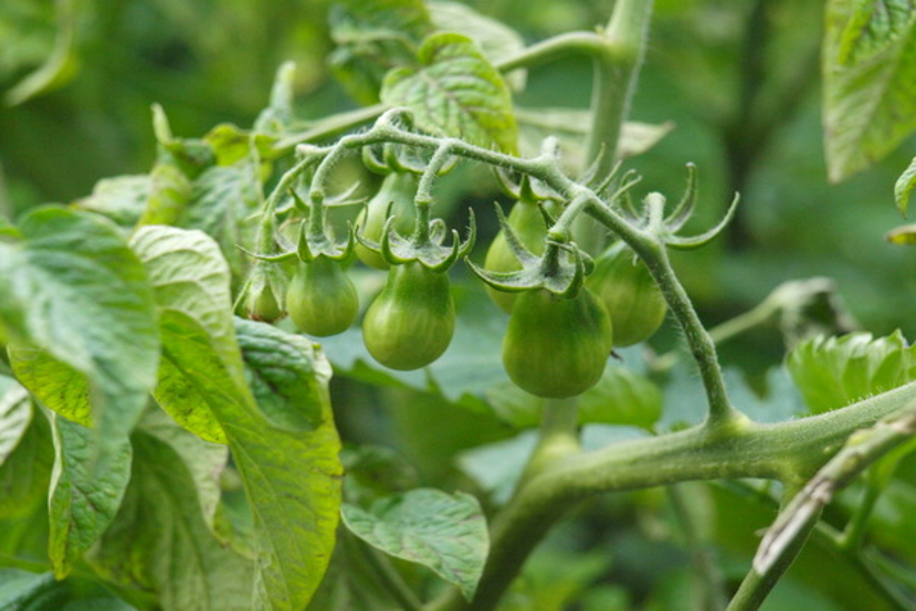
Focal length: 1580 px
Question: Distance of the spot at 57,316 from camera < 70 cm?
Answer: yes

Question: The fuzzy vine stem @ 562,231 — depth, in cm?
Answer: That's 39.5 cm.

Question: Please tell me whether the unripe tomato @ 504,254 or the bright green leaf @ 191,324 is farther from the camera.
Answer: It would be the unripe tomato.

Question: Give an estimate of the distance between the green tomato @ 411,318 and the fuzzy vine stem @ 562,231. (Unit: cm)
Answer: 5.0 cm

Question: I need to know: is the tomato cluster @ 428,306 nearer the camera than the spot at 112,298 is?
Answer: no

